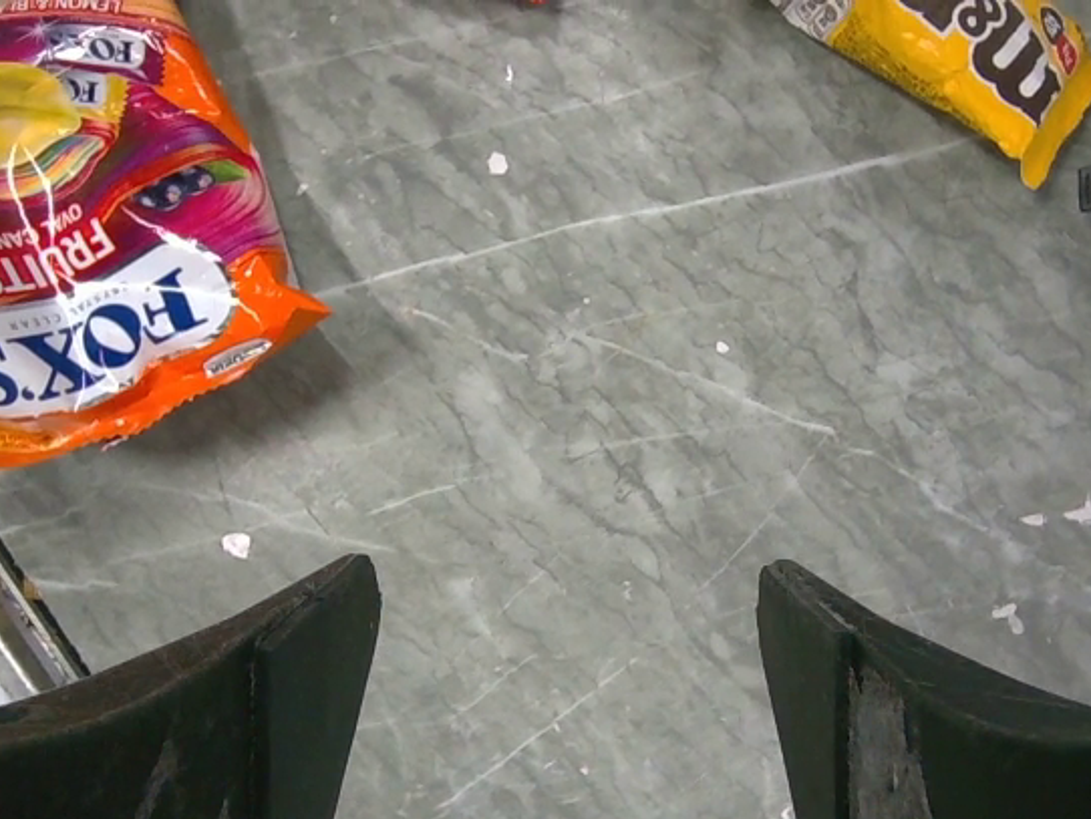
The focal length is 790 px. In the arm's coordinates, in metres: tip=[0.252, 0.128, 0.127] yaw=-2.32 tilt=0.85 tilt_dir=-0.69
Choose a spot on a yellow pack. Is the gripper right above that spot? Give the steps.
Yellow pack: pixel (945, 61)
Going straight down, the gripper lands at: (611, 515)
Offset right in the picture ≈ 0.098 m
Offset up in the picture ≈ 0.134 m
Picture right, in the arm's axes = (cos(yaw), sin(yaw)) = (cos(-2.32), sin(-2.32)) = (-0.681, -0.732)
Picture up, in the arm's axes = (-sin(yaw), cos(yaw)) = (0.732, -0.681)
Move = offset right × picture right + offset up × picture up = 0.098 × (-0.681, -0.732) + 0.134 × (0.732, -0.681) = (0.031, -0.163) m
Target = tip + move = (0.252, 0.128) + (0.031, -0.163) = (0.283, -0.035) m
Distance to move = √(0.031² + (-0.163)²) = 0.166 m
Lined up (within 0.02 m)? 0.166 ≥ 0.02, so no
